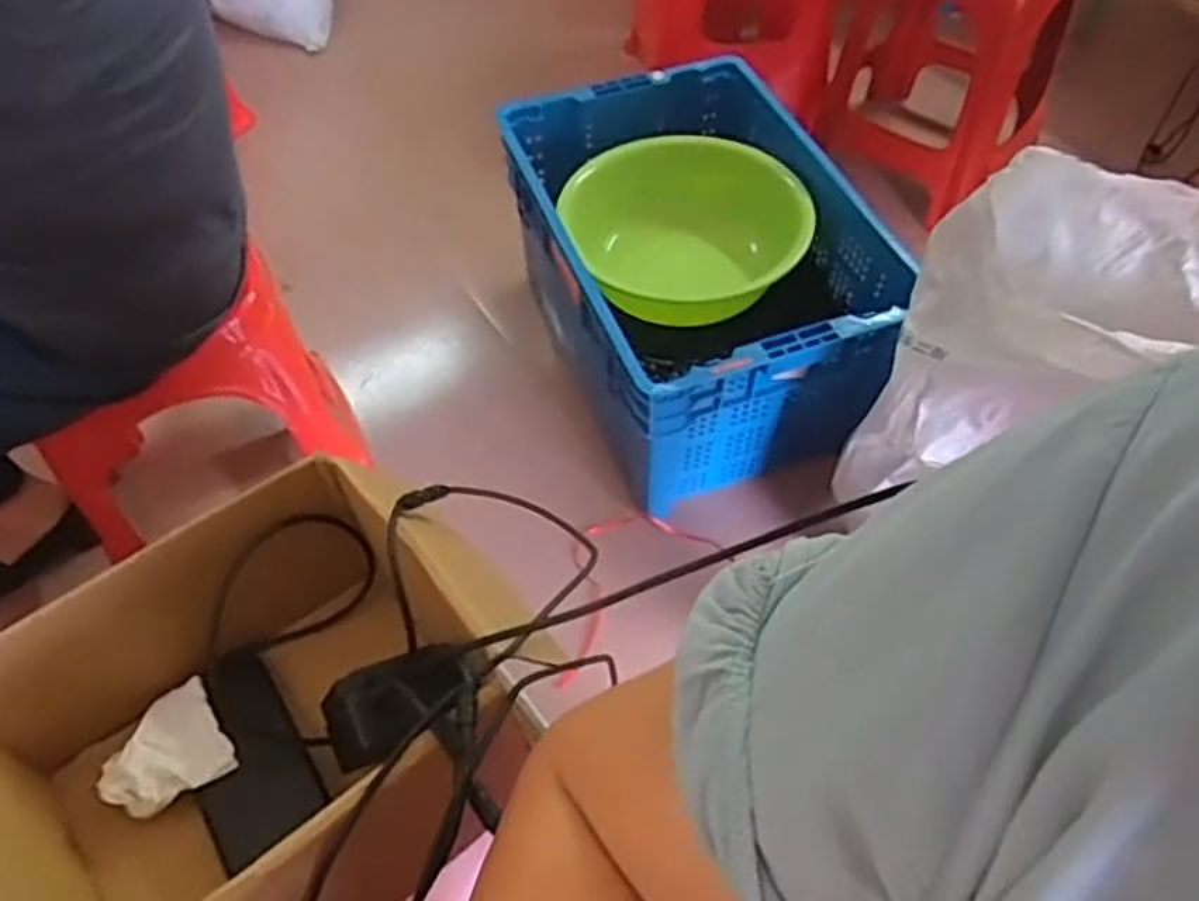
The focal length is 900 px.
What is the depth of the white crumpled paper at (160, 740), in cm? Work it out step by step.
Opposite edges: (97, 790), (218, 721)
Actual span ≈ 9.4 cm
Span in the image = √((218 − 97)² + (790 − 721)²) = 139 px
Depth = focal length × actual span ÷ span in the image = 900 × 9.4 ÷ 139 = 60.9 cm
